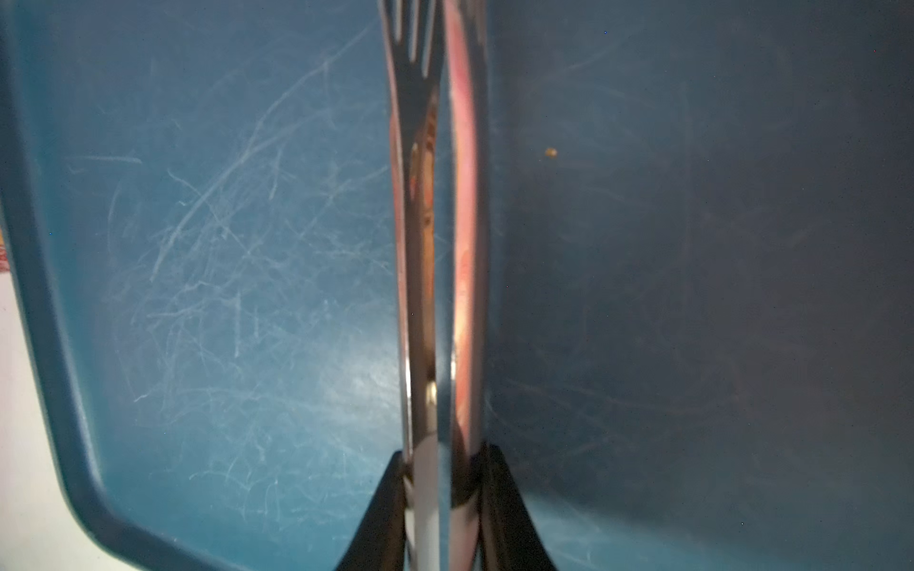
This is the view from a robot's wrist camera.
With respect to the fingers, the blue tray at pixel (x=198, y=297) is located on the left.
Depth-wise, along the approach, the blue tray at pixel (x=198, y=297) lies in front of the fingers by 4.6 centimetres.
